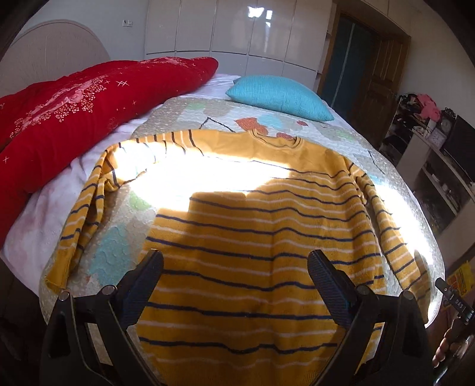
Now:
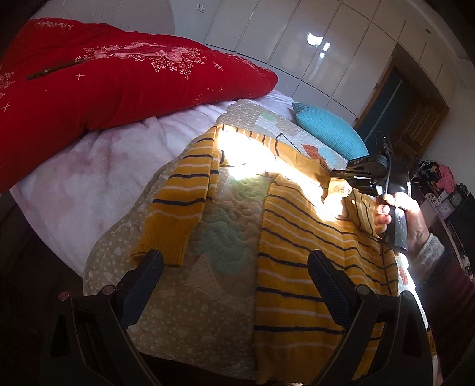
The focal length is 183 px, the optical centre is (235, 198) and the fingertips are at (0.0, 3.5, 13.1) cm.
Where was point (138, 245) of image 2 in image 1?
[49, 276]
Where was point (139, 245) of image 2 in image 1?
[49, 276]
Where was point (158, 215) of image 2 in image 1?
[59, 250]
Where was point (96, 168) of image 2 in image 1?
[36, 224]
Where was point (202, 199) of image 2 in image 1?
[78, 229]
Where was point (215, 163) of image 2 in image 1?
[99, 188]
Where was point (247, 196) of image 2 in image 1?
[142, 206]
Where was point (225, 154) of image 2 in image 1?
[115, 173]
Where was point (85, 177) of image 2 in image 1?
[31, 234]
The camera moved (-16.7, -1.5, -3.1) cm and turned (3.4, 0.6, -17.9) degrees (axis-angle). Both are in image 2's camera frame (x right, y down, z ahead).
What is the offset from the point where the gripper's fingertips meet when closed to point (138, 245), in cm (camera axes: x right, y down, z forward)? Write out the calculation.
Match in image 1: (49, 276)
Lens distortion: too large to triangulate
Depth by eye ≈ 14.2 cm
Right of the camera ≈ -8.7 cm
Down from the camera ≈ 4.2 cm
From the fingertips = (right, down, depth) - fingertips = (-8.7, 4.2, 14.2) - (0.0, 3.5, 13.1) = (-8.7, 0.7, 1.1) cm
Between the fingers? no
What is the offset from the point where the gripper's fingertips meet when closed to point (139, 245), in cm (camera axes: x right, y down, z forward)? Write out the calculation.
Match in image 1: (49, 276)
Lens distortion: too large to triangulate
Depth by eye ≈ 14.3 cm
Right of the camera ≈ -8.6 cm
Down from the camera ≈ 4.2 cm
From the fingertips = (right, down, depth) - fingertips = (-8.6, 4.2, 14.3) - (0.0, 3.5, 13.1) = (-8.6, 0.7, 1.2) cm
Between the fingers? no
